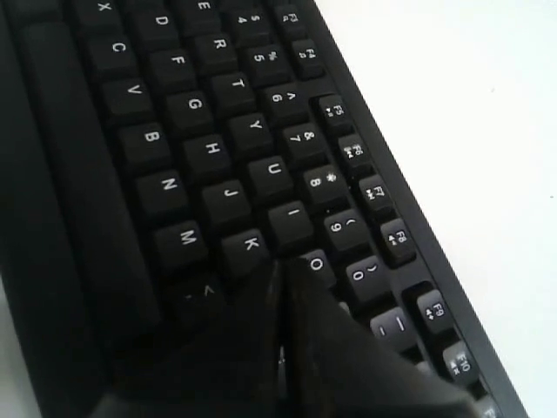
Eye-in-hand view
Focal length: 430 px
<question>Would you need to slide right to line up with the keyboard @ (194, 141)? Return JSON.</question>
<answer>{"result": false}</answer>
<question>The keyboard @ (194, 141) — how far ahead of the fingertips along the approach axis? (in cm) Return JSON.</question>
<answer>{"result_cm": 5.1}</answer>
